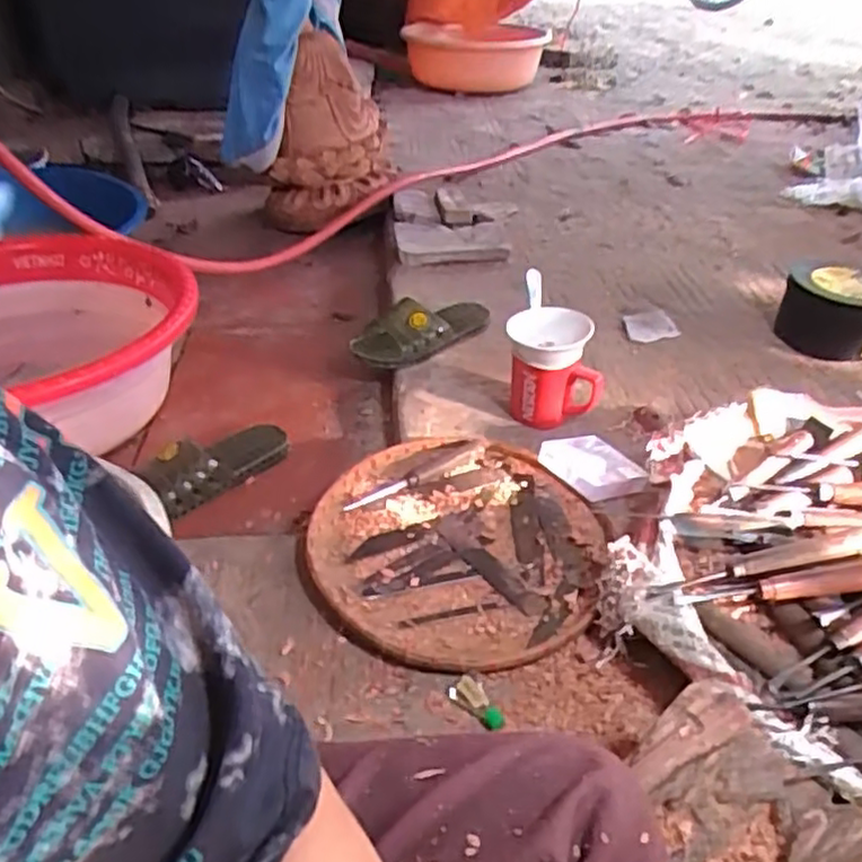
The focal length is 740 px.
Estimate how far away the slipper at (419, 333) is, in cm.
109.0
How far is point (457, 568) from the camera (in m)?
0.725
